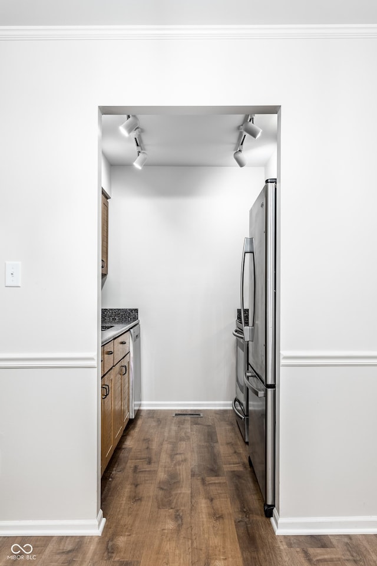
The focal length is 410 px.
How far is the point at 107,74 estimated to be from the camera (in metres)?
2.16

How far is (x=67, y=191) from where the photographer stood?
217 centimetres

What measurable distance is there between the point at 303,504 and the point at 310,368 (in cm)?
72

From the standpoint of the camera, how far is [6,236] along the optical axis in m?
2.18

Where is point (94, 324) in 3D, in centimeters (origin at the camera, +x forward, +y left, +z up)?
(218, 50, -22)

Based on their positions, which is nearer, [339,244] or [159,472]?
[339,244]

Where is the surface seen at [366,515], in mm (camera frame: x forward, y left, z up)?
(2170, -941, -1231)

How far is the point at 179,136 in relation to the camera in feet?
11.6

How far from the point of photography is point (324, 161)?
218 cm

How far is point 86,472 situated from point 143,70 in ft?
7.02

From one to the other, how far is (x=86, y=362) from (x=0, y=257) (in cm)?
73

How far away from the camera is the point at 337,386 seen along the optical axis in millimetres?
2188

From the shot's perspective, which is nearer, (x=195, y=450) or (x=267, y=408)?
(x=267, y=408)

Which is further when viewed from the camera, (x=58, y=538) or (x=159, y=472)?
(x=159, y=472)

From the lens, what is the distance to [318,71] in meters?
2.17

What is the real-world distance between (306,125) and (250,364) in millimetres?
1592

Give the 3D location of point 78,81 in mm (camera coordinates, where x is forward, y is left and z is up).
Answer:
(2162, 583, 1062)

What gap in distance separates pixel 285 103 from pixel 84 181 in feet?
3.74

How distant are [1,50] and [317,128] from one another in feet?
5.64

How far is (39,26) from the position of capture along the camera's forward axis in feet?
6.99

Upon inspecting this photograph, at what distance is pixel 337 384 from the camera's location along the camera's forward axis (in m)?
2.19
